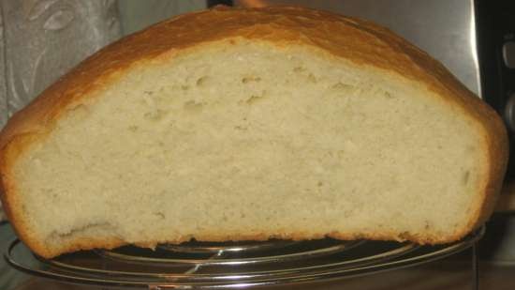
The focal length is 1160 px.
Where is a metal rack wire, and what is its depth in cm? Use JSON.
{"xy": [232, 262], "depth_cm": 53.6}
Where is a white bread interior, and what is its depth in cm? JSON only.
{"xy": [255, 154], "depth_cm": 58.4}
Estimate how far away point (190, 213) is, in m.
0.596
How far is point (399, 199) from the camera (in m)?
0.583
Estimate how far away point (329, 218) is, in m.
0.590
